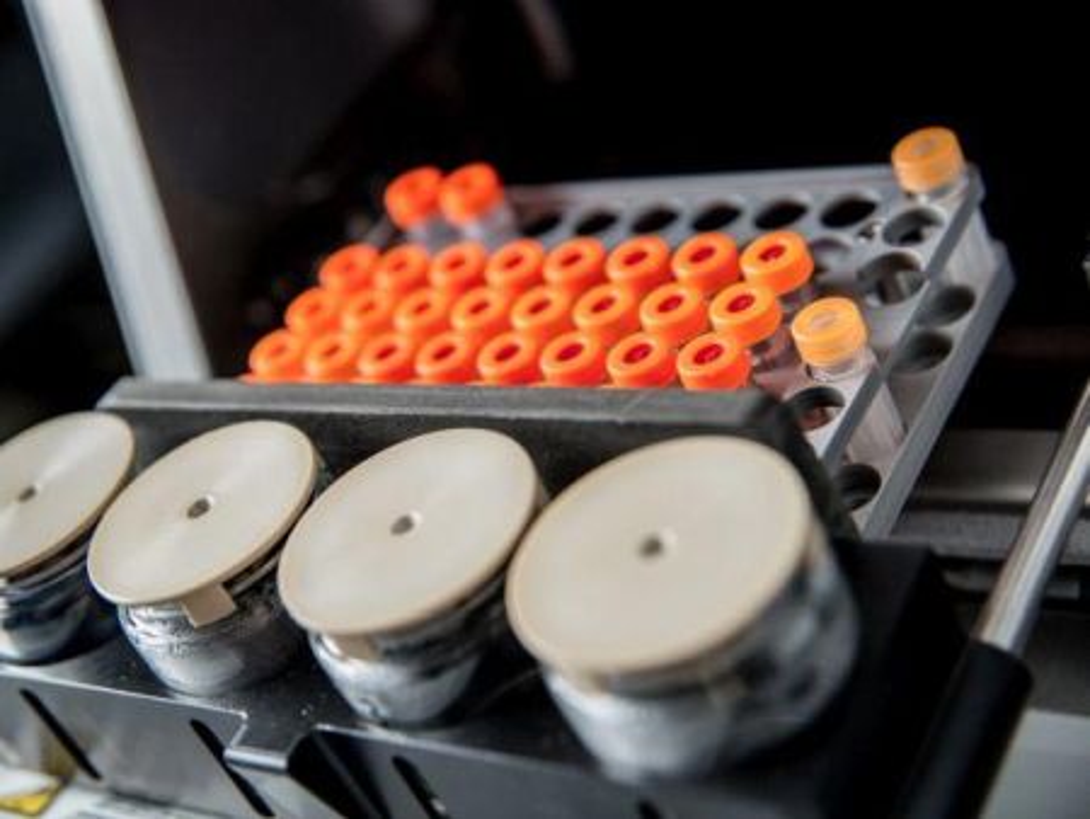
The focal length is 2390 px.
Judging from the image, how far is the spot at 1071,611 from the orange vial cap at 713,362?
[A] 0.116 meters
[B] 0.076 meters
B
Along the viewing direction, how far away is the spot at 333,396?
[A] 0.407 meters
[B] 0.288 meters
A
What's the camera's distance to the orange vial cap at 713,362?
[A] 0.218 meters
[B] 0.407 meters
B
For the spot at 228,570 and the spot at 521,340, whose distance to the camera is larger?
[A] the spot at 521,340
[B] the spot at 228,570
A
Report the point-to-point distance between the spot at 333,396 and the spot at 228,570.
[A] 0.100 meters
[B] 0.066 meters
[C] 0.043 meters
C
